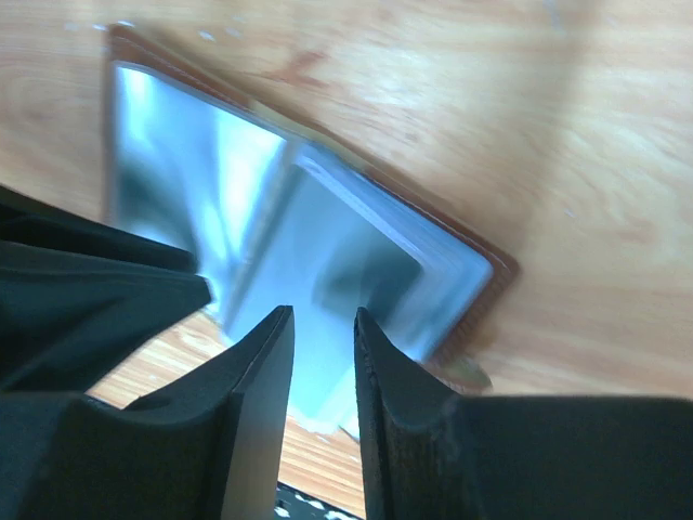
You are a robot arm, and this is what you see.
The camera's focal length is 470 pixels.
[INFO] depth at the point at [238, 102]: 163 mm
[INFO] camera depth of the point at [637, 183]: 126 mm
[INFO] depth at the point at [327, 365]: 168 mm
